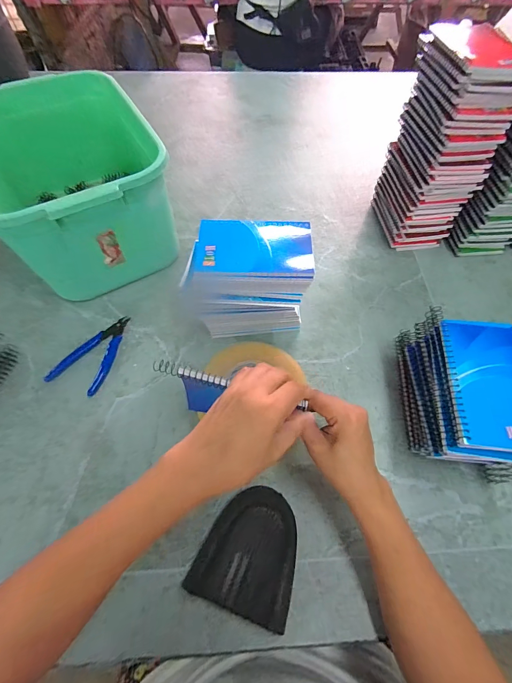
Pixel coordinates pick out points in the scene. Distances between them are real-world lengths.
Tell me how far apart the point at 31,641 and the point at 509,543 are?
44.2 centimetres

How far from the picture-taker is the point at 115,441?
448 mm

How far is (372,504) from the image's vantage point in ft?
1.04

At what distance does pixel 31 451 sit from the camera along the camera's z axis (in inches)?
17.58

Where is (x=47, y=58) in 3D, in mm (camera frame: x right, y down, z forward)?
(-1204, -1652, 1853)

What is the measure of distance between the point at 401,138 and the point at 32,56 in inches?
93.11

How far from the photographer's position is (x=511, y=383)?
1.079 feet

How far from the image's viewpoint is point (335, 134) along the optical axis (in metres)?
0.76

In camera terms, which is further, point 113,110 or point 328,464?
point 113,110

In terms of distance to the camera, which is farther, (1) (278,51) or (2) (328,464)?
(1) (278,51)

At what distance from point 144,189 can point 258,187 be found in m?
0.31

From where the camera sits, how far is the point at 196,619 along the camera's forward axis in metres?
0.36

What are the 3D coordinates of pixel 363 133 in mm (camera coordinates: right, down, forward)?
(260, -504, 745)

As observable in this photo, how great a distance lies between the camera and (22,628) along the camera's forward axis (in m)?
0.25

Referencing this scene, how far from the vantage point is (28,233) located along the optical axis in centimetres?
39.5

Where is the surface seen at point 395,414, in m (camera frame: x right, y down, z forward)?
(0.183, 0.092, 0.441)

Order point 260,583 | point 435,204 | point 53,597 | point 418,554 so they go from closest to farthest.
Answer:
point 53,597
point 418,554
point 260,583
point 435,204

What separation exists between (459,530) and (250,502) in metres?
0.23

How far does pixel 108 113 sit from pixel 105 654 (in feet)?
2.36

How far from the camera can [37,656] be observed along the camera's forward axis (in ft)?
0.86

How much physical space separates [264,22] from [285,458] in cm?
180.1

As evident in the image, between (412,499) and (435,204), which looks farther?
(435,204)

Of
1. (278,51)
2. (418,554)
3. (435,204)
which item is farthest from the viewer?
(278,51)
